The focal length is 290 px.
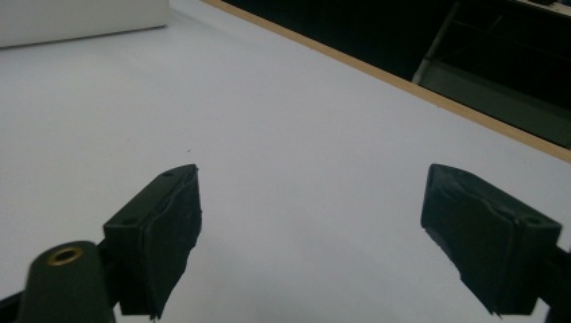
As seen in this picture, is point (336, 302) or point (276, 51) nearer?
point (336, 302)

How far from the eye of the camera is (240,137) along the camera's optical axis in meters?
0.248

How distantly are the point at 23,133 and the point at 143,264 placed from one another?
0.211m

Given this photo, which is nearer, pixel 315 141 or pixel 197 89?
pixel 315 141

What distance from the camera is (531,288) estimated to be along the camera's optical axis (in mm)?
66

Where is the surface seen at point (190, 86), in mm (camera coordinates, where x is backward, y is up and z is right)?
(-293, 75, -94)

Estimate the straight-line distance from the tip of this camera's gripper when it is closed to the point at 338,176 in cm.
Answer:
12.8

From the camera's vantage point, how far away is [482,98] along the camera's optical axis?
1.501 m

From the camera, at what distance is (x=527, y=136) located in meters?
0.403

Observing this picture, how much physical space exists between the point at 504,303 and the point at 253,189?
0.520 feet

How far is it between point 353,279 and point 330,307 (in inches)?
0.93

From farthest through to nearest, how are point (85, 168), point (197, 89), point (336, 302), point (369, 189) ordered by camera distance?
1. point (197, 89)
2. point (369, 189)
3. point (85, 168)
4. point (336, 302)

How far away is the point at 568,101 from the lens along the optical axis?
1419 mm

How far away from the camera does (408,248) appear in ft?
0.642

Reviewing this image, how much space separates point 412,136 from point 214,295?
25.1 centimetres

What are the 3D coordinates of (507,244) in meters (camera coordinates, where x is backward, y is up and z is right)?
(-0.064, -0.018, 0.049)

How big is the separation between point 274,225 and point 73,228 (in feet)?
0.371

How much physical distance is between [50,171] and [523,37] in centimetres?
183.6

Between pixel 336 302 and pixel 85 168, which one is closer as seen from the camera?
pixel 336 302

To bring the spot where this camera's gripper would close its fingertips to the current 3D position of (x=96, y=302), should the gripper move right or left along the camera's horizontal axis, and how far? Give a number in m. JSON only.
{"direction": "left", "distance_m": 0.040}

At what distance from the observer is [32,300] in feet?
0.157

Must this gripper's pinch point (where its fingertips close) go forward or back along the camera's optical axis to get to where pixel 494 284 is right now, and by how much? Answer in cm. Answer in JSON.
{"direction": "back", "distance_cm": 4.4}

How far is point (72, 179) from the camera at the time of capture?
18.3 centimetres

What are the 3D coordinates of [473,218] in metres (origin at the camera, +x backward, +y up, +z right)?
(-0.074, -0.015, 0.048)

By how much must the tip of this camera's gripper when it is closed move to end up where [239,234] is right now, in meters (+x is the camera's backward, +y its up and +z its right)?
(-0.066, -0.038, -0.037)

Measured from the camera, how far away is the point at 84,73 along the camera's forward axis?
10.77 inches

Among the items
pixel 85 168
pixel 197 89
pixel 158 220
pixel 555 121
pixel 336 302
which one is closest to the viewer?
pixel 158 220
